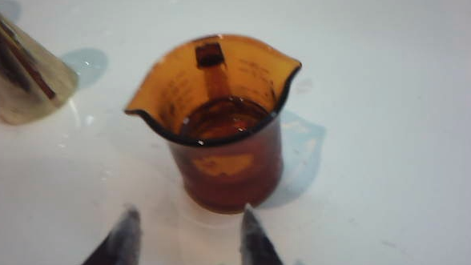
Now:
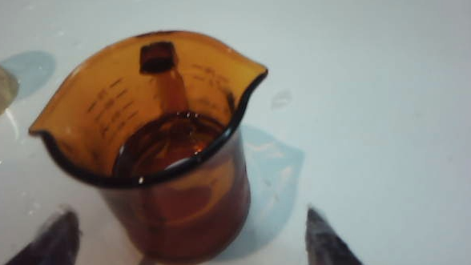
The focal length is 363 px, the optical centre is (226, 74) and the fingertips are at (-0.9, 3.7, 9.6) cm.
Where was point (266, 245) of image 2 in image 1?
[297, 197]
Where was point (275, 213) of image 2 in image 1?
[303, 174]
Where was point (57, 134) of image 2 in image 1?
[147, 111]
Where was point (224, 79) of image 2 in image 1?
[266, 71]
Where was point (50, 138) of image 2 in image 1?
[146, 113]
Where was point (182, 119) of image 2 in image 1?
[227, 102]
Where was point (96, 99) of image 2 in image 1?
[167, 87]
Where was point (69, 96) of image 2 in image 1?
[148, 85]
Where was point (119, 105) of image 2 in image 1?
[182, 91]
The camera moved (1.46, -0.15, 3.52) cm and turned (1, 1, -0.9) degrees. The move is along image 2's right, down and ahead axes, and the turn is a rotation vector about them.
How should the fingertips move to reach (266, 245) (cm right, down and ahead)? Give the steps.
Match in image 1: (297, 197)
Lens distortion: small
Without the rotation = (297, 197) rotated by (-1, -1, 0.9) degrees = (289, 205)
Parallax in y = 205 - 245 = -40 px
Pixels from centre = 205 - 74 = 131 px
Depth = (focal length * move down - pixels from centre * move ahead) / parallax = (363 * (-0.15) - 131 * 3.52) / (-40) = (-54.45 - 461.12) / (-40) = -515.57 / (-40) = 12.9 cm
Right of the camera = (x - centre x) * depth / focal length = (266 - 226) * 12.9 / 363 = 1.4 cm
Down from the camera = (y - centre y) * depth / focal length = (245 - 74) * 12.9 / 363 = 6.1 cm
Offset = (right, down, depth) - fingertips = (1.4, 6.1, 12.9) - (-0.9, 3.7, 9.6) = (2.3, 2.4, 3.3) cm
Between the fingers? no
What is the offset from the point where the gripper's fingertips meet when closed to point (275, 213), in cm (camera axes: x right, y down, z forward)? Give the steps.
Match in image 1: (303, 174)
Lens distortion: small
Without the rotation = (303, 174) rotated by (-1, -1, 0.9) degrees = (295, 182)
Parallax in y = 182 - 213 = -31 px
Pixels from centre = 182 - 74 = 108 px
Depth = (focal length * move down - pixels from centre * move ahead) / parallax = (363 * (-0.15) - 108 * 3.52) / (-31) = (-54.45 - 380.16) / (-31) = -434.61 / (-31) = 14.0 cm
Right of the camera = (x - centre x) * depth / focal length = (275 - 226) * 14.0 / 363 = 1.9 cm
Down from the camera = (y - centre y) * depth / focal length = (213 - 74) * 14.0 / 363 = 5.4 cm
Offset = (right, down, depth) - fingertips = (1.9, 5.4, 14.0) - (-0.9, 3.7, 9.6) = (2.8, 1.7, 4.4) cm
Between the fingers? no
